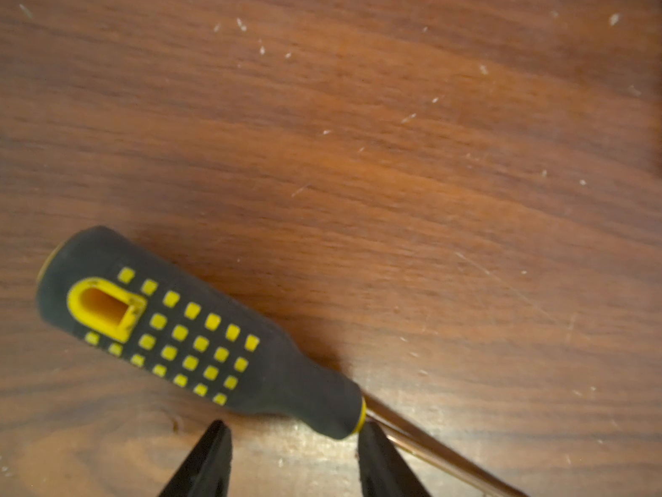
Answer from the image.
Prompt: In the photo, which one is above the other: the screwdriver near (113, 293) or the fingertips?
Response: The screwdriver near (113, 293).

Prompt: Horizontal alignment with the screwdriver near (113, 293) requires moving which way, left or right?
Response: Left.

